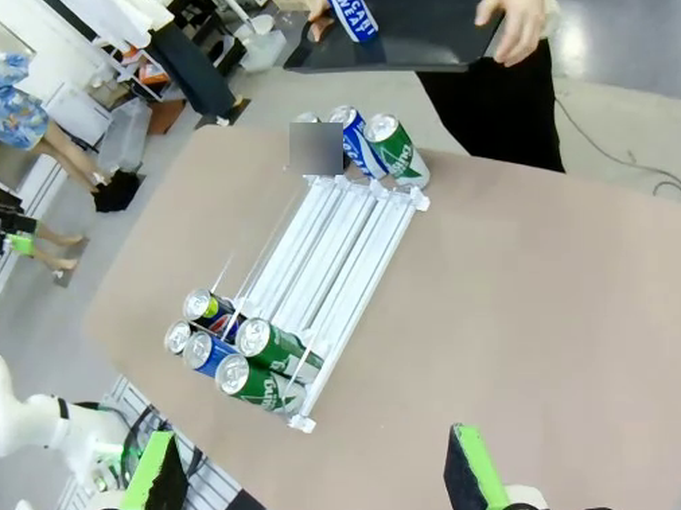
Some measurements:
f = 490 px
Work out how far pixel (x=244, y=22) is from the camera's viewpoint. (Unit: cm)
311.7 centimeters

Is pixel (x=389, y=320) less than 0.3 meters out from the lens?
no

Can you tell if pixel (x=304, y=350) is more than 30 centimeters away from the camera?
yes

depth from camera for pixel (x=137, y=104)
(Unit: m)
3.141 meters

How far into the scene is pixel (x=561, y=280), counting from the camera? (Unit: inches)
22.3 inches

